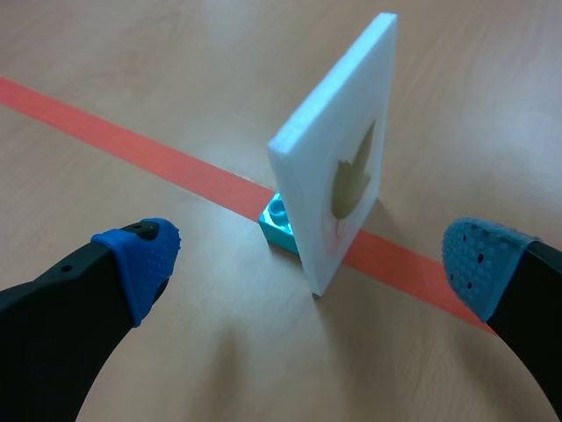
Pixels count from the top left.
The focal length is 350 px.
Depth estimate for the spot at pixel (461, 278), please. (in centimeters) About 9.9 cm
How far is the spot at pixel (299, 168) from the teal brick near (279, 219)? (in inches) About 2.7 in
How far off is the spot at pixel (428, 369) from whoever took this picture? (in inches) About 5.2 in
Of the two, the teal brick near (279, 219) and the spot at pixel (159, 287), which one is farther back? The teal brick near (279, 219)
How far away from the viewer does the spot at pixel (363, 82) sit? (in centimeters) About 9.4 cm
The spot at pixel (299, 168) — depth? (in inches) About 3.2 in
